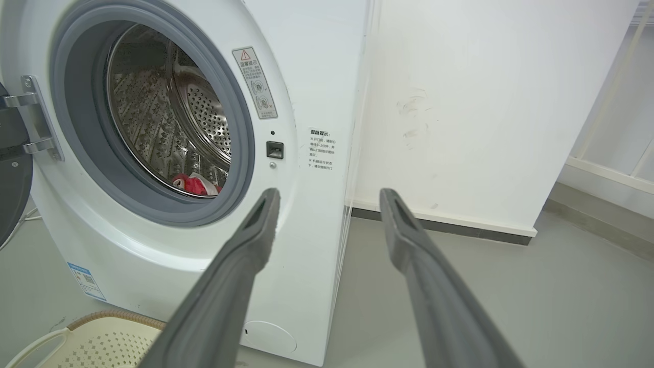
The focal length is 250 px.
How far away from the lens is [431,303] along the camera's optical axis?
67 mm

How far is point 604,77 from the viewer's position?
69.1 centimetres

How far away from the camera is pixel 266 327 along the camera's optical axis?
1.602ft

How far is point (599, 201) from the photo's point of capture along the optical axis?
117.9 cm

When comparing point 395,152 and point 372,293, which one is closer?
point 372,293

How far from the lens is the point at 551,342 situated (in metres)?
0.603

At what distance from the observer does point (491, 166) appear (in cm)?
86.1

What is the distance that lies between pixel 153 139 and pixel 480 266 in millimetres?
1072

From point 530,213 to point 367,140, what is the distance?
0.654 meters

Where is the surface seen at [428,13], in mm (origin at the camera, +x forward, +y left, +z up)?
(720, -299, 486)

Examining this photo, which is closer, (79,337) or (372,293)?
(79,337)

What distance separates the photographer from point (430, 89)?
80.5 cm

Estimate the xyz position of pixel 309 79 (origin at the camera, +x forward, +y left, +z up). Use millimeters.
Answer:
(267, 17, 107)

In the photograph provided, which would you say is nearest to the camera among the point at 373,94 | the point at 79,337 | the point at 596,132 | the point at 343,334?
the point at 79,337

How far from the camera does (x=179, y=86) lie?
717 millimetres

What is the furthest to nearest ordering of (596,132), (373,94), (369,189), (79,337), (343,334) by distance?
1. (596,132)
2. (369,189)
3. (373,94)
4. (343,334)
5. (79,337)

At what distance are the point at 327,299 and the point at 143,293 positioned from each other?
1.361 ft

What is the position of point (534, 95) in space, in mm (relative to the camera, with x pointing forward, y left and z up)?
(750, -639, 261)

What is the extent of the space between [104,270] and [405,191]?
35.89 inches

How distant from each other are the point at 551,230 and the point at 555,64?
0.713 metres

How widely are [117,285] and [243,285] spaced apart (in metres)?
0.672

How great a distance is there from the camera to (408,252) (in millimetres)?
83
